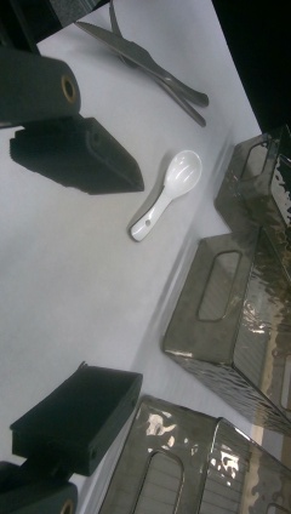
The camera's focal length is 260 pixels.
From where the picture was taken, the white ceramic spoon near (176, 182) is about 296 millimeters away.
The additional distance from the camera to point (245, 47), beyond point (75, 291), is 392 millimeters.
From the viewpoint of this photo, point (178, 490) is 174 millimeters away.
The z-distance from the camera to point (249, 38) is 579 millimeters.
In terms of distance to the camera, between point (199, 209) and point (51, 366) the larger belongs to point (199, 209).
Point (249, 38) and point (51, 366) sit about 747 millimeters from each other.
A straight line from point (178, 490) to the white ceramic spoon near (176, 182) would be 268 millimeters long.
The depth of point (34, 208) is 185 millimeters.
